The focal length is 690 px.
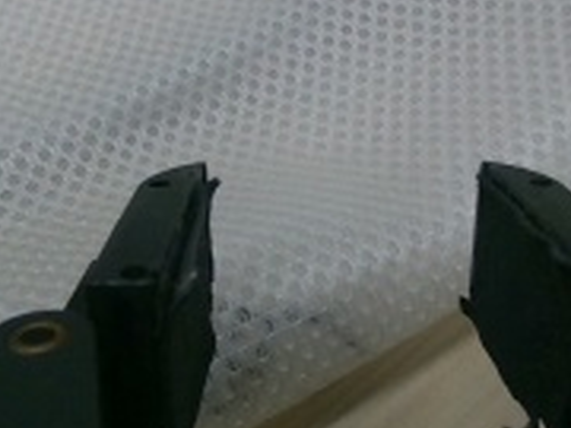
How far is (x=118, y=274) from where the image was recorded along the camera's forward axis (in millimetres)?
74

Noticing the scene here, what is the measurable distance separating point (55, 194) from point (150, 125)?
27mm

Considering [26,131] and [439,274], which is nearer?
[439,274]

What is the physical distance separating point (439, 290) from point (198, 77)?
78 mm

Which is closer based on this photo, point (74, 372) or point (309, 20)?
point (74, 372)

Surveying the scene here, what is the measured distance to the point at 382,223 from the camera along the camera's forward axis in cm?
13.1

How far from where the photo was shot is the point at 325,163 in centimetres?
15.8

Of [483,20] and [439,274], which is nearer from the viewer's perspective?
[439,274]

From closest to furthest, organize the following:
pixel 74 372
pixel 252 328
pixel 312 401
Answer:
pixel 74 372 → pixel 252 328 → pixel 312 401

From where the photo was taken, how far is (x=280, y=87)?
6.59 inches

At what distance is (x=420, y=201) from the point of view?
5.40 inches

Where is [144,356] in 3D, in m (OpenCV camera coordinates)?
(-0.015, 0.015, 0.073)

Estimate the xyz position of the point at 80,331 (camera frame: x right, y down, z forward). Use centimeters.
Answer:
(-2.1, 1.2, 7.1)

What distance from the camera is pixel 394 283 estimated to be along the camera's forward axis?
13.5 centimetres

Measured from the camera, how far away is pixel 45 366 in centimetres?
6.6

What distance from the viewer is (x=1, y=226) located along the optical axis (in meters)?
0.149

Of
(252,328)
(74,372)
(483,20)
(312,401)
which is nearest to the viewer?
(74,372)

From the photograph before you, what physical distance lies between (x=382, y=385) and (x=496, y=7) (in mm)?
95

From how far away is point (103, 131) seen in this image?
161 millimetres

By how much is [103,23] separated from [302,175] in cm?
6.7

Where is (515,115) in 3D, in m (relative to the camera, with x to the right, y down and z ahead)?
(0.053, -0.023, 0.156)

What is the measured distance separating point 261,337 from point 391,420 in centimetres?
4.1

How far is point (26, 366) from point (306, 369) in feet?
0.241
